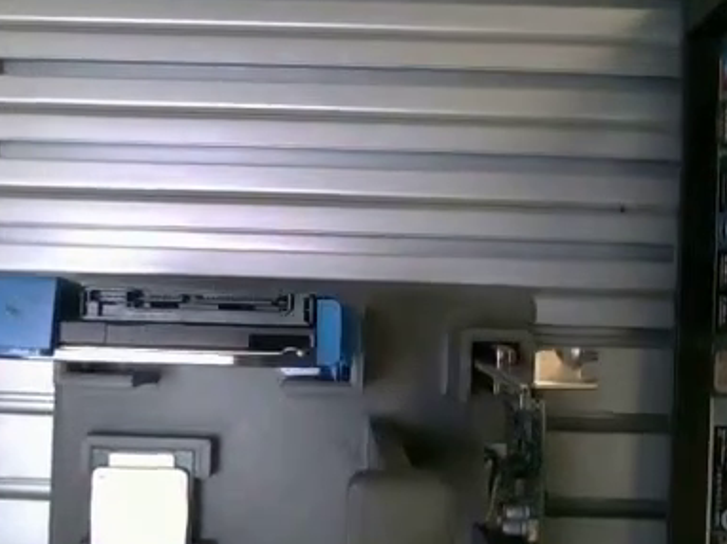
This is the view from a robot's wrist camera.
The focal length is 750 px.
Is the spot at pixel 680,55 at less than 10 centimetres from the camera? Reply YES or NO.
NO
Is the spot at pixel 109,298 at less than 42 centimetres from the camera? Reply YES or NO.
YES
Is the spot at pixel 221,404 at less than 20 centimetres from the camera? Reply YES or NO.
NO
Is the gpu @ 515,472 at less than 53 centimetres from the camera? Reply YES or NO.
YES
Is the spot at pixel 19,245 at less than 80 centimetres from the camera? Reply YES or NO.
YES
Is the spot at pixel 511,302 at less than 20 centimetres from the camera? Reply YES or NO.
NO
